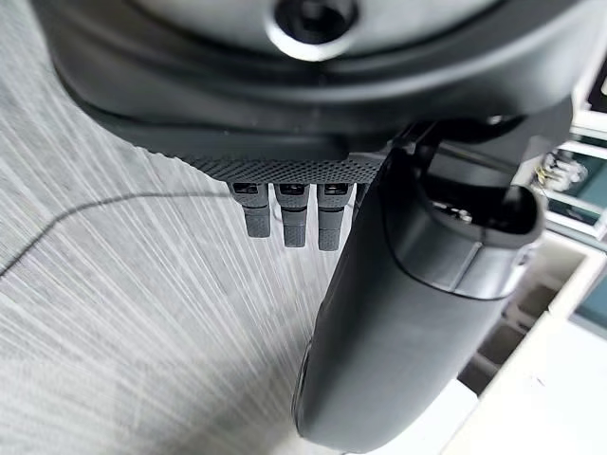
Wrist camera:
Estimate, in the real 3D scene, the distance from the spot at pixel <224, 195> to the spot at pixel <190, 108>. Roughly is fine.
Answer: The distance is about 82 centimetres.
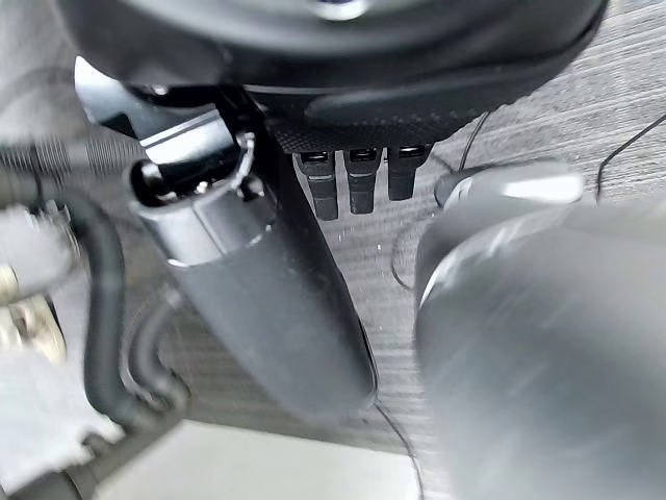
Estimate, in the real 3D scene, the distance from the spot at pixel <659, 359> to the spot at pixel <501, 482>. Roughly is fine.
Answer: The distance is about 5 centimetres.
